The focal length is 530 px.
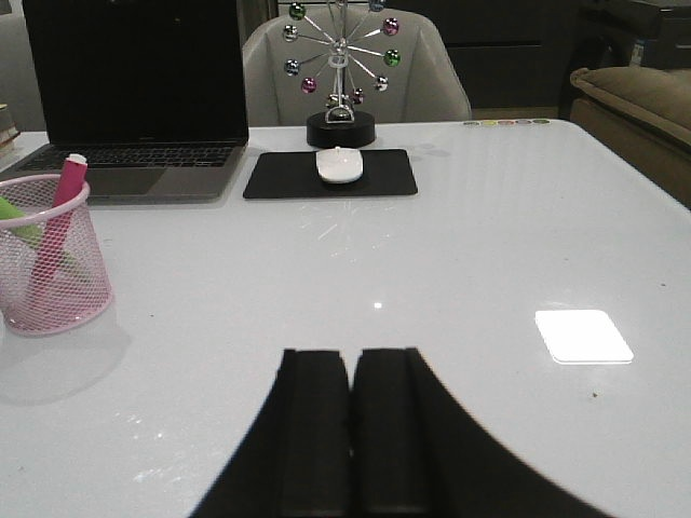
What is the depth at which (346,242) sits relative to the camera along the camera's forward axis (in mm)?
528

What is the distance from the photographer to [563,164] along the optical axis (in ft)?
2.275

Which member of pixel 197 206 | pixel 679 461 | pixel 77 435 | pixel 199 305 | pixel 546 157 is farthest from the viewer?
pixel 546 157

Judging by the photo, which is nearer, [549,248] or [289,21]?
[549,248]

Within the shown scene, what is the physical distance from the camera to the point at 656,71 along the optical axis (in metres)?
1.394

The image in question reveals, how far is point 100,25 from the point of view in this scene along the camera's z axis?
2.452 feet

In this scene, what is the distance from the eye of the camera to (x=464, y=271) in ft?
1.554

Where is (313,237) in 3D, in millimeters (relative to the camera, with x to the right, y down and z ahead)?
(-29, -9, 536)

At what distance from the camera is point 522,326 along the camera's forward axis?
405 millimetres

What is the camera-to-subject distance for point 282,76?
100.7 centimetres

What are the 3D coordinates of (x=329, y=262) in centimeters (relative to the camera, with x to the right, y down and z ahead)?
(-1.1, 1.5, 49.3)

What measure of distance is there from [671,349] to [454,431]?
368 mm

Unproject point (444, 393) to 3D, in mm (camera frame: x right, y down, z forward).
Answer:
(18, 26, 94)

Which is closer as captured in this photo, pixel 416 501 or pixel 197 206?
pixel 416 501

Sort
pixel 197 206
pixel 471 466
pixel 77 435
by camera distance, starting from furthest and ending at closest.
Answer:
pixel 197 206, pixel 77 435, pixel 471 466

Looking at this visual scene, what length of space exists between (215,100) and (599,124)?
1.121m

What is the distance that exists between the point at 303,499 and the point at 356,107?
0.993 meters

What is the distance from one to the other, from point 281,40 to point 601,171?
621mm

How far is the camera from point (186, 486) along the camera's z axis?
0.292 m

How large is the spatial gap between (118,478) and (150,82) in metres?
0.618

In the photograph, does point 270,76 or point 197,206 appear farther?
point 270,76

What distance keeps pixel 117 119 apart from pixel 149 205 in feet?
0.822

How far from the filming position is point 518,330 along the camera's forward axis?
0.399 meters
